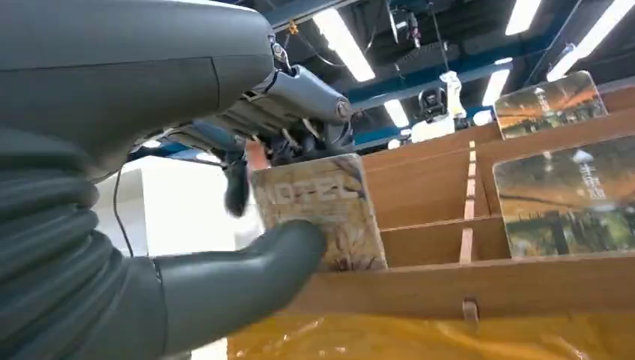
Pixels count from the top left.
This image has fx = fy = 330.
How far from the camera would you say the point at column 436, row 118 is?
1.99 m

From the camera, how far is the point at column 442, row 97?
2.07 m

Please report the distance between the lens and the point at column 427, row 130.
1.97 m

